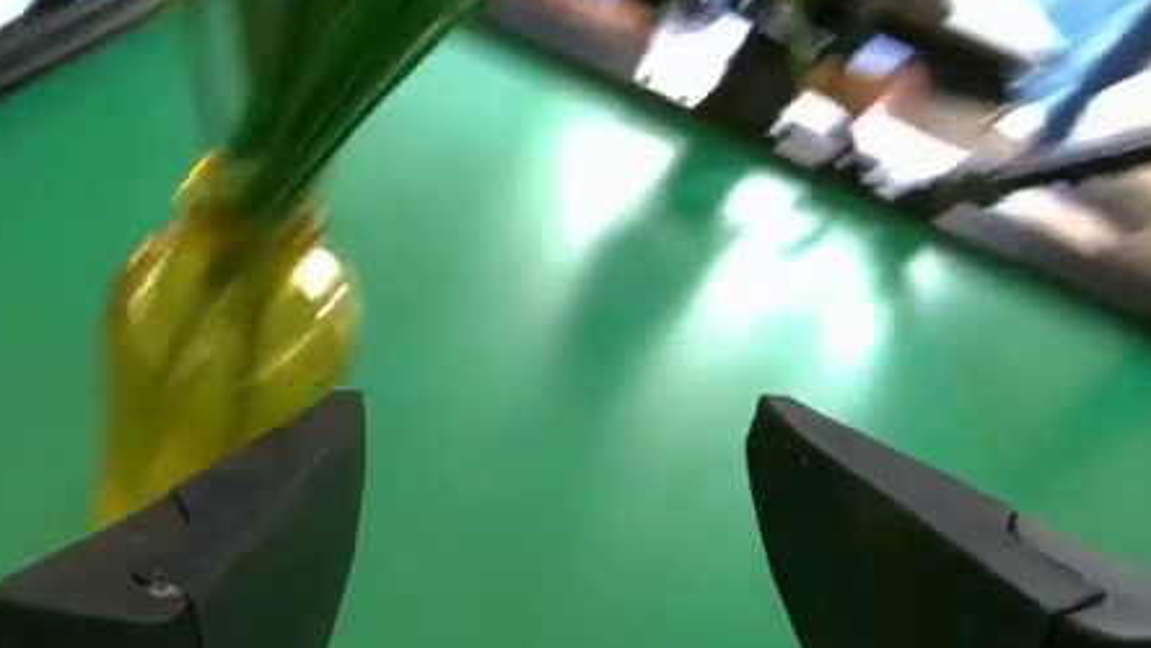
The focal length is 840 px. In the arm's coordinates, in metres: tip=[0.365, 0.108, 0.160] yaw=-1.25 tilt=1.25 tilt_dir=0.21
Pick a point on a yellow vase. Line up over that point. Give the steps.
Yellow vase: at (224, 335)
Going straight down, the gripper lands: below the image
Offset right in the image: about -0.047 m
Offset up in the image: about 0.067 m
Image right, in the arm's axes = (cos(yaw), sin(yaw)) = (cos(-1.25), sin(-1.25)) = (0.315, -0.949)
Image up, in the arm's axes = (-sin(yaw), cos(yaw)) = (0.949, 0.315)
Move = offset right * image right + offset up * image up = -0.047 * (0.315, -0.949) + 0.067 * (0.949, 0.315) = (0.049, 0.066) m
New position = tip + move = (0.365, 0.108) + (0.049, 0.066) = (0.414, 0.174) m
Length of the move = sqrt(0.049^2 + 0.066^2) = 0.082 m
Lined up to begin with (within 0.02 m)? 0.082 >= 0.02, so no
